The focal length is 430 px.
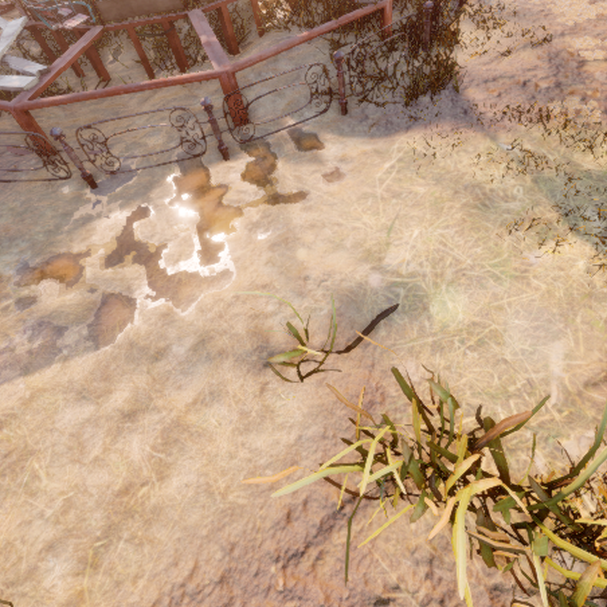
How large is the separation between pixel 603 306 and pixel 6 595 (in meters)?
5.45

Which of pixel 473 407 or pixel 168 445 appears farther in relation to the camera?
pixel 168 445

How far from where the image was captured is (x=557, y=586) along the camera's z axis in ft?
9.46

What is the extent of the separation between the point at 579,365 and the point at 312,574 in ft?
8.89

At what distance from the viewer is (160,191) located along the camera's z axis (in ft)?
20.2

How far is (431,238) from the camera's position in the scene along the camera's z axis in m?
4.66

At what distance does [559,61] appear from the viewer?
6.14 meters

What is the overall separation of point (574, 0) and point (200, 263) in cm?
815

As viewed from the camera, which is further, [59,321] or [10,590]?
[59,321]

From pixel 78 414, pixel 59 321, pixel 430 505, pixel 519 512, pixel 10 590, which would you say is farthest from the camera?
pixel 59 321

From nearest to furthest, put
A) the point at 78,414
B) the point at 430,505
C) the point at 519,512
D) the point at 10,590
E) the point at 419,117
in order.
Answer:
1. the point at 430,505
2. the point at 519,512
3. the point at 10,590
4. the point at 78,414
5. the point at 419,117

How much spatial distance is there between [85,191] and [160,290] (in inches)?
99.5

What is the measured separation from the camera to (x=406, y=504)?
130 inches

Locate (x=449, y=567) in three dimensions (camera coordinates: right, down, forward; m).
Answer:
(1.01, 1.79, 3.06)

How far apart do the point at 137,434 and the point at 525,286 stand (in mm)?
3925

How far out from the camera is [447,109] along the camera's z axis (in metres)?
5.84

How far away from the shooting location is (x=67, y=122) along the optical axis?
838cm

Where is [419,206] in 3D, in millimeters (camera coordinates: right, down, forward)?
(1399, -1179, 4968)

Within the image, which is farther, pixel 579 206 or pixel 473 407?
pixel 579 206

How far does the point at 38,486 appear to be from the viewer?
3986 mm

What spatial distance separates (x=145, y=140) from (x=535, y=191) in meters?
5.90

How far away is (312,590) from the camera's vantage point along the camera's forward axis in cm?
314

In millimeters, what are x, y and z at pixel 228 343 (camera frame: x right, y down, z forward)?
(-735, 376, 4455)
